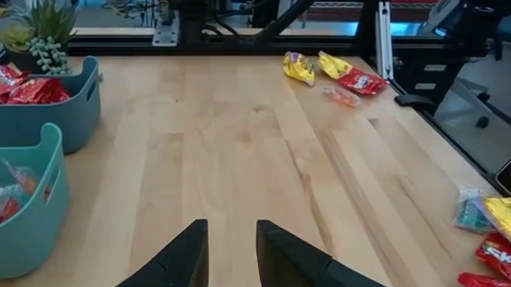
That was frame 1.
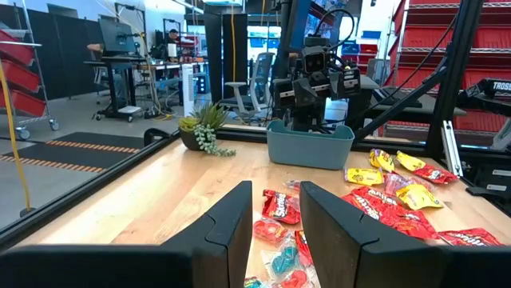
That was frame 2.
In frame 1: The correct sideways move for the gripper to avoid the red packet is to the left.
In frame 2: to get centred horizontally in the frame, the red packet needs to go left.
